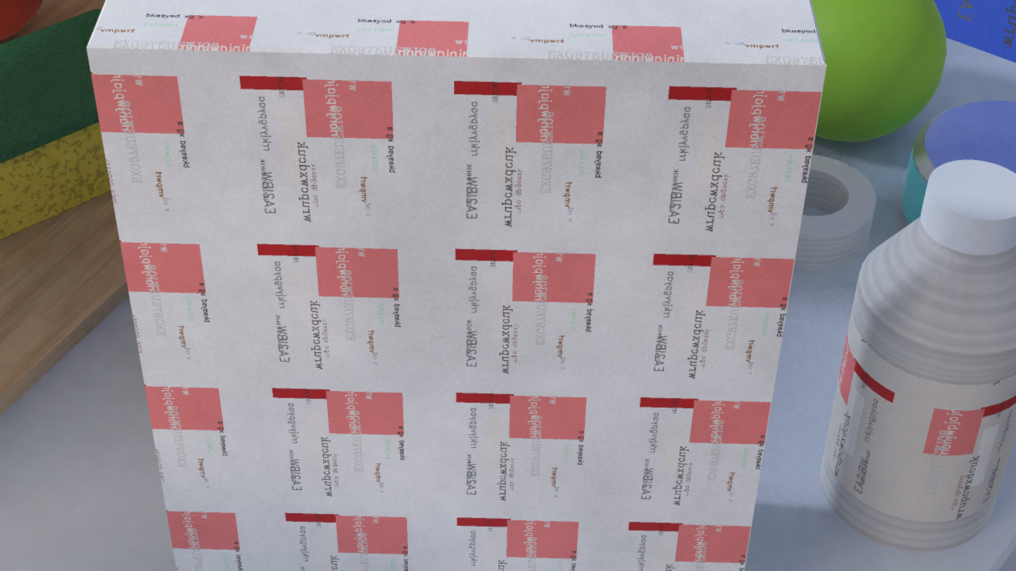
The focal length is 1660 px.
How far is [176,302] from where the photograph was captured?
17.17 inches

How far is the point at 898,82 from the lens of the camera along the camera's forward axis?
0.687 metres

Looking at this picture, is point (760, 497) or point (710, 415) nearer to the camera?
point (710, 415)

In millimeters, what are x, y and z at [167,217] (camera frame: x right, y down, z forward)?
(-86, -17, 418)

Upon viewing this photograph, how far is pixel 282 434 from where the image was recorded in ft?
1.531

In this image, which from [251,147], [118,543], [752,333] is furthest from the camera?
[118,543]

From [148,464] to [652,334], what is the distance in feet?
0.715

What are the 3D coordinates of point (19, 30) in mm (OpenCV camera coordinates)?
(-229, -120, 778)

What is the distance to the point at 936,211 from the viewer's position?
1.600ft

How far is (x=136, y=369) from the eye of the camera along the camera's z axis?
2.010ft

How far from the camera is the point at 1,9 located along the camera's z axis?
73.5 cm

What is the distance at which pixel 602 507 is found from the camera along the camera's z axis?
483 millimetres

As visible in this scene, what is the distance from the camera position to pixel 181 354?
44.8 cm

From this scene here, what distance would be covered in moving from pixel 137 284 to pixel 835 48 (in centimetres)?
35.5

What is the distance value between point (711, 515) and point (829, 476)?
0.298 ft

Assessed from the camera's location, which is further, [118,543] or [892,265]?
[118,543]

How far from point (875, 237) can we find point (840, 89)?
63 millimetres
